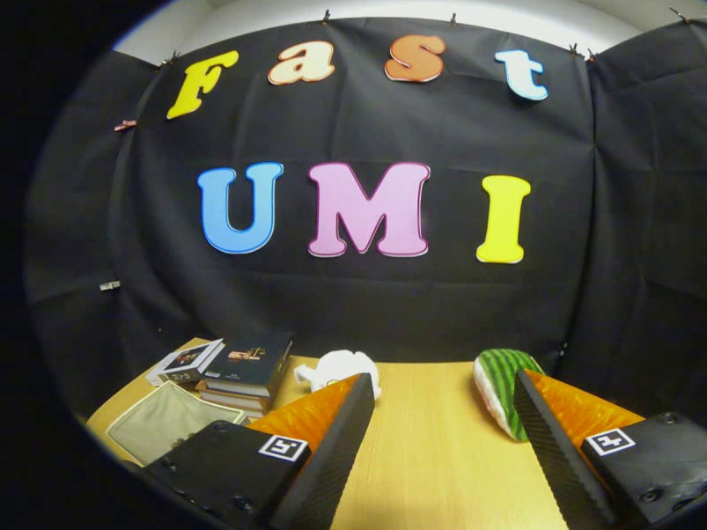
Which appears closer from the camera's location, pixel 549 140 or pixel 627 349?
pixel 627 349

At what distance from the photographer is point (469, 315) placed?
0.888 meters

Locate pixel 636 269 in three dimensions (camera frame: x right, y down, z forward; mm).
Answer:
(831, 22, 559)

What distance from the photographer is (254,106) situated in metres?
0.849

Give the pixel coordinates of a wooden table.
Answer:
[430,461]

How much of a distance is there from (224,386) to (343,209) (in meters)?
0.649

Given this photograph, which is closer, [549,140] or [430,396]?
[430,396]

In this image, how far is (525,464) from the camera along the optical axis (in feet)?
1.046

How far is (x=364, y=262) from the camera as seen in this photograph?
896 millimetres

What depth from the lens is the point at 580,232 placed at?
31.51 inches

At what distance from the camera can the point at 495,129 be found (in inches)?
30.97

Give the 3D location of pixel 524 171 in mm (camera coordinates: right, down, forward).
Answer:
(549, -370, 795)

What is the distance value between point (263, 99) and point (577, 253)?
51.89 inches

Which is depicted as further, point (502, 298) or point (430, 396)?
point (502, 298)

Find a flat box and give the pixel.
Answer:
(184, 361)

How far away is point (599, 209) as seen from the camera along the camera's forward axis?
737 millimetres

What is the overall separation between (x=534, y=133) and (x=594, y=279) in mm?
657

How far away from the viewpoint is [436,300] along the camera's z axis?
89.0 cm

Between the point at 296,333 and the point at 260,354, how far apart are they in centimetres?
30.8
